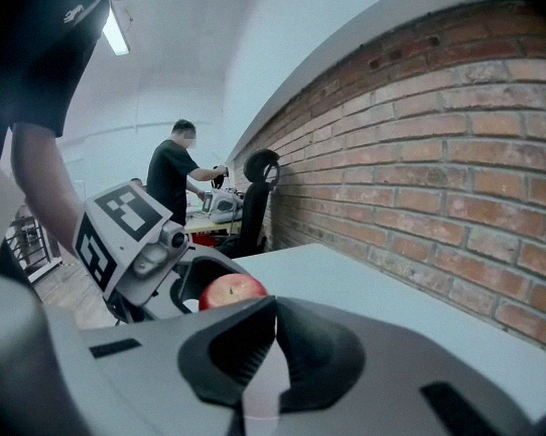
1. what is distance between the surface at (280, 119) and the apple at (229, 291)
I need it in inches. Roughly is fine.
39 in
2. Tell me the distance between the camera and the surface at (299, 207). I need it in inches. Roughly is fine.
Around 30 in.
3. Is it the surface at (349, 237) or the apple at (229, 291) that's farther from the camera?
Looks like the surface at (349, 237).
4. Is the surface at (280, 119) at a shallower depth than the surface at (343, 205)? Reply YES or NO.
NO.
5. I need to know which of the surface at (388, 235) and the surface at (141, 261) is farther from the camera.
Probably the surface at (388, 235).
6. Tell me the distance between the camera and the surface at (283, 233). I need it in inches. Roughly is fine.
I'd say 37 in.
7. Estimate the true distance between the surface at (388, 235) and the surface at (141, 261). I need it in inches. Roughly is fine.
I'd say 20 in.
